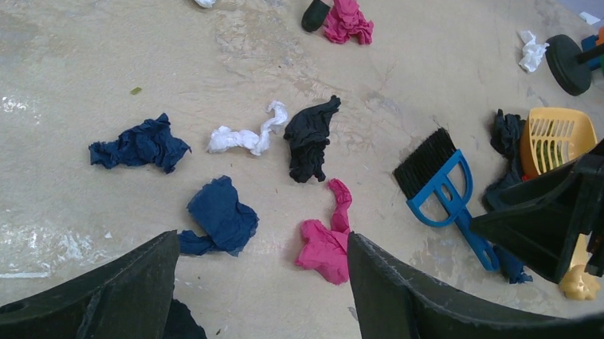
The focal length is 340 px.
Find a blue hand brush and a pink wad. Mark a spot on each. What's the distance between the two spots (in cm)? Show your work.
Blue hand brush: pixel (422, 172), depth ≈ 34.6 cm
Pink wad: pixel (323, 257), depth ≈ 25.4 cm
Offset across the image ≈ 13.0 cm
Depth offset = 34.6 - 25.4 = 9.2 cm
Straight-line distance = √(offset across the image² + depth offset²) = √(13.0² + 9.2²) = 15.9 cm
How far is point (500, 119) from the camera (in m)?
0.42
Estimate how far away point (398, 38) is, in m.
0.39
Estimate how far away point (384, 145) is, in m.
0.34
